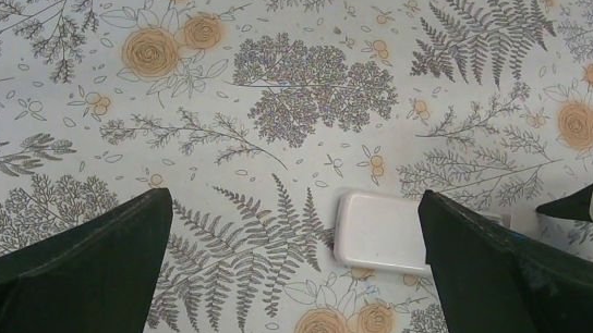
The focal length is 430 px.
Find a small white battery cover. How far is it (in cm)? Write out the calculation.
Position in the image: (377, 227)
Edges: (380, 268), (390, 196)
Span in the image = √((390 - 380)² + (268 - 196)²) = 73 px
True span ≈ 5.3 cm
Distance = focal length · true span / span in the image = 430 · 5.3 / 73 = 31.2 cm
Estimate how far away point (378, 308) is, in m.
0.312
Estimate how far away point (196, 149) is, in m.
0.305
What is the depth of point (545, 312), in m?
0.075
